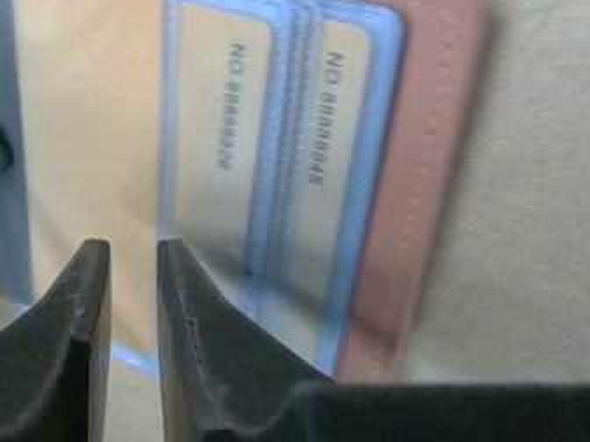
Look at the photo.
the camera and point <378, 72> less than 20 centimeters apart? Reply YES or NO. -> YES.
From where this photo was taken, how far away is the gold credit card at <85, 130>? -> 16.1 centimeters.
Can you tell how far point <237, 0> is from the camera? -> 13.8 centimeters.
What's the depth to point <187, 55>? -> 14.5 centimeters.
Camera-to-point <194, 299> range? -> 10.8 centimeters.
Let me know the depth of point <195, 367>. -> 8.5 centimeters.
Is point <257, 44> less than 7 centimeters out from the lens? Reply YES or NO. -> NO.
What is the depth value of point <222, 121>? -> 14.8 centimeters.
